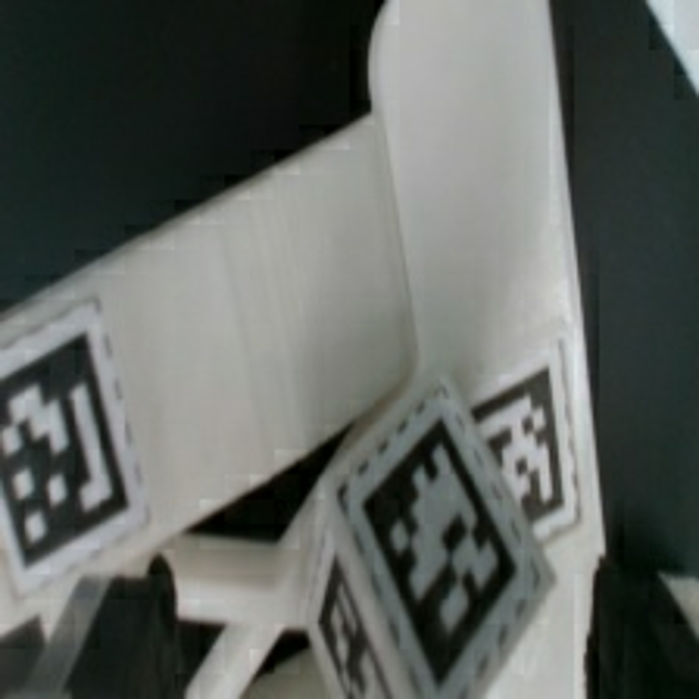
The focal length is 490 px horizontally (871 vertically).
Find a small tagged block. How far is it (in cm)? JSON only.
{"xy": [432, 572], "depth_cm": 8.4}
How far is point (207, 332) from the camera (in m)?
0.09
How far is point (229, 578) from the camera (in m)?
0.10
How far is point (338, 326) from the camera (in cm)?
9.5
